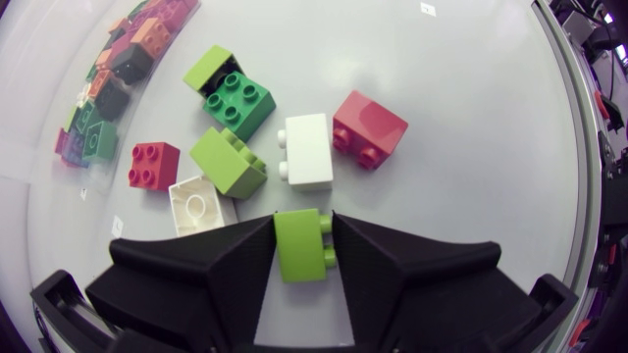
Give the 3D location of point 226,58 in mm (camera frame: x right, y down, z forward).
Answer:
(-47, -61, 117)

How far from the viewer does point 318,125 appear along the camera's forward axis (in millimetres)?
100

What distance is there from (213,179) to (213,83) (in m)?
0.065

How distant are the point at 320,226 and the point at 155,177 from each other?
0.347ft

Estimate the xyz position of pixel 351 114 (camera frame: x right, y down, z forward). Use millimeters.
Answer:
(22, -21, 99)

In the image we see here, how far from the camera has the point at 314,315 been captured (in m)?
0.106

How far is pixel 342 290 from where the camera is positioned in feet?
0.354

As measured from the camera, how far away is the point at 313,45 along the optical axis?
5.87 inches

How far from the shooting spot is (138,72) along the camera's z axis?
0.146 meters

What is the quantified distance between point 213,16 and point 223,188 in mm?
185

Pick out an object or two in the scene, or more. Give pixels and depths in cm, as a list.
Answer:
- lime duplo brick [301, 257]: 8.5 cm

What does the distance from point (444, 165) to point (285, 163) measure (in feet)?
0.318

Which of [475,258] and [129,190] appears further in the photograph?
[129,190]

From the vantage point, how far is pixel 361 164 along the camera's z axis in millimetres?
119

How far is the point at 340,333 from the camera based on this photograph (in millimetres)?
101

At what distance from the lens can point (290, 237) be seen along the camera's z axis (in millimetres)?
88

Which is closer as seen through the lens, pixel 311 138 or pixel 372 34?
pixel 311 138

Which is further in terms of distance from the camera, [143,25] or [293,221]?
[143,25]
